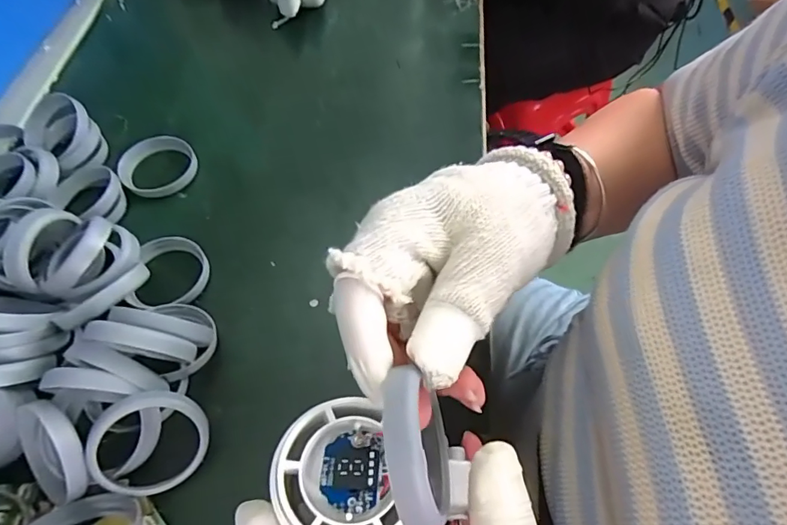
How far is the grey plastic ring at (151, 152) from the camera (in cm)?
40.1
